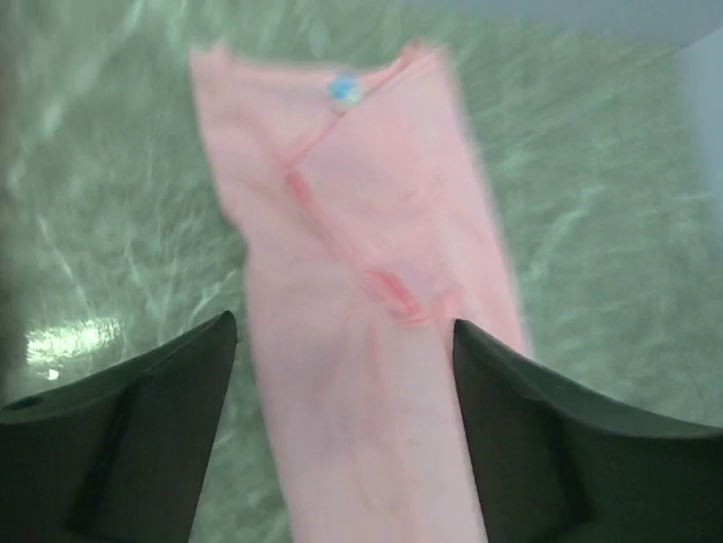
Operator: How far is the pink shirt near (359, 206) from where the picture was taken (centimeters)? No need to be exact.
Robot: 36 cm
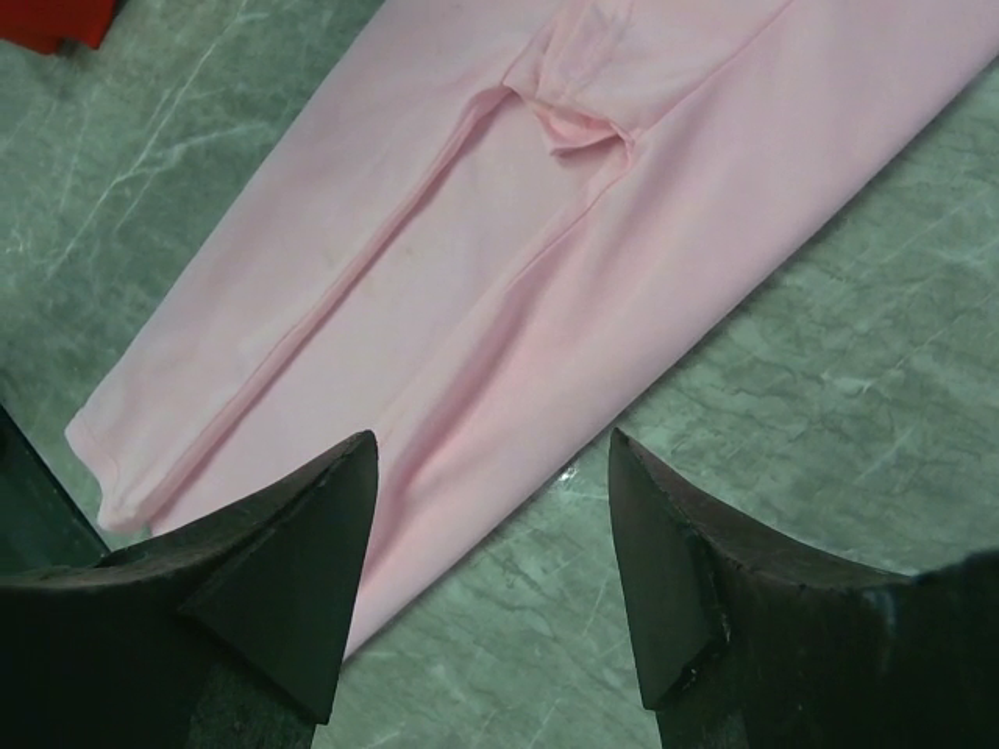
Operator: How far is the pink shirt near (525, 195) from where the picture was taken (centimeters)? No need to be exact.
Robot: 29 cm
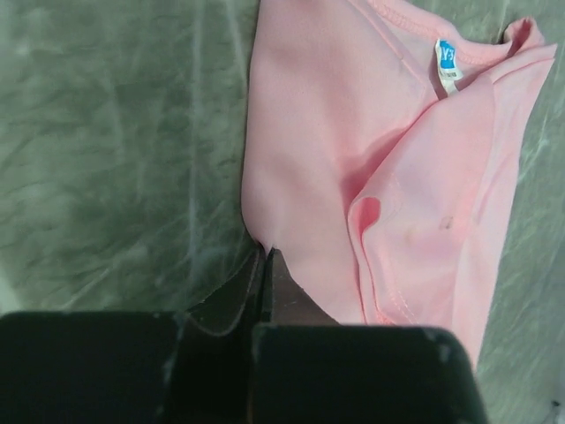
Operator: How far is the small blue label from where the picture was taken (centimeters)? No need to be exact.
Robot: 18 cm
